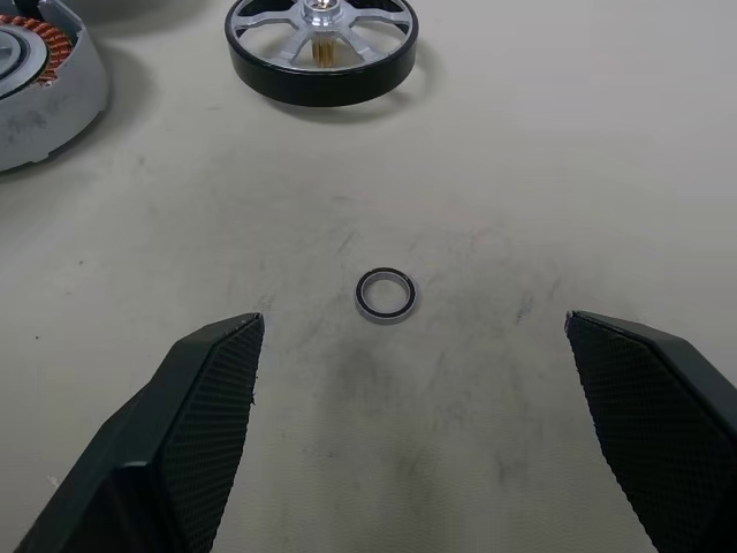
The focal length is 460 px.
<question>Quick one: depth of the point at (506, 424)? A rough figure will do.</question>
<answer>13 cm.</answer>
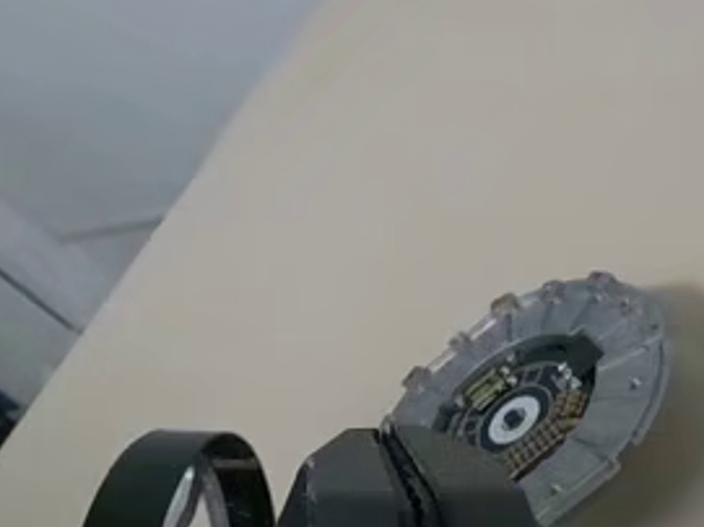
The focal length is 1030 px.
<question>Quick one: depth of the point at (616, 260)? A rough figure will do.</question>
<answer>33 cm.</answer>
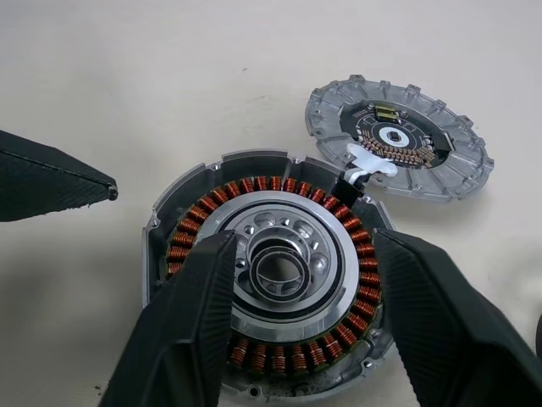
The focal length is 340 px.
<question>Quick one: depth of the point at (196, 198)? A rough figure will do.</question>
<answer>14 cm.</answer>
